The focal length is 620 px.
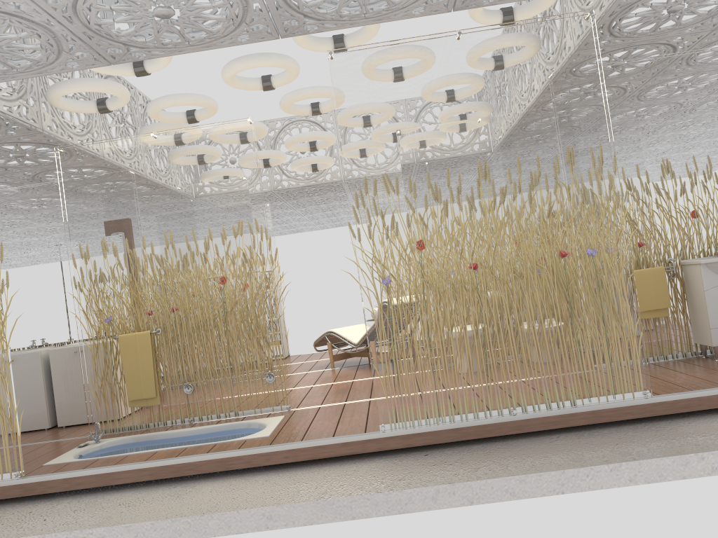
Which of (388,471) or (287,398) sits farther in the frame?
(287,398)

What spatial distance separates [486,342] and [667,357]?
2142mm

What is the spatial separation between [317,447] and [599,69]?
3149mm

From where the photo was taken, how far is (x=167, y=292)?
550 centimetres

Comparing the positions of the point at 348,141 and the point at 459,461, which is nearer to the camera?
the point at 459,461

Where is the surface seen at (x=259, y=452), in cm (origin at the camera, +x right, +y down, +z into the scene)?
(-67, 124, 420)

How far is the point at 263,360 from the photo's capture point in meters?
5.44

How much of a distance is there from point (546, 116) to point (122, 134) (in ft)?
17.8

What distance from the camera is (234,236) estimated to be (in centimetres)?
548

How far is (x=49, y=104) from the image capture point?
19.3 ft

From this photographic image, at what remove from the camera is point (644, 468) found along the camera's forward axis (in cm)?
340

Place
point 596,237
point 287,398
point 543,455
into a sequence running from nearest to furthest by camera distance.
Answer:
point 543,455
point 596,237
point 287,398

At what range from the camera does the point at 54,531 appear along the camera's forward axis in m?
3.58

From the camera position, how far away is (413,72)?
165 inches

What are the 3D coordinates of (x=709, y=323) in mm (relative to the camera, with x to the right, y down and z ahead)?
(2810, 435, 4979)

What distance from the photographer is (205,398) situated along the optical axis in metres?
5.46

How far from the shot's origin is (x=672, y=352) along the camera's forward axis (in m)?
5.29

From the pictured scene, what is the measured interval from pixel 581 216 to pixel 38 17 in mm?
3554

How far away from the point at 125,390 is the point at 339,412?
77.5 inches

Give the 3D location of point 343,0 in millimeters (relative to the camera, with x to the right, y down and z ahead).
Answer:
(-99, -1696, 3921)

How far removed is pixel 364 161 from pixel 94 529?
2772 mm

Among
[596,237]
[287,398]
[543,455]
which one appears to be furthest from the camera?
[287,398]

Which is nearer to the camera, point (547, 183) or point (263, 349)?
point (547, 183)
